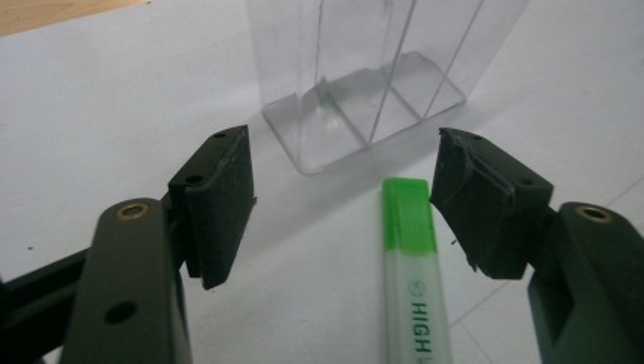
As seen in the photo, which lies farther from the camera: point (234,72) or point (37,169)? point (234,72)
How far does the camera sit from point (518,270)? 3.3 in
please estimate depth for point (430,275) 5.7 in
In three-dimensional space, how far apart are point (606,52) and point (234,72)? 11.0 in
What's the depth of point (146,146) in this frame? 7.3 in
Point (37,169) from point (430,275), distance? 8.1 in
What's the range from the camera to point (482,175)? 3.4 in
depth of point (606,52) 9.9 in
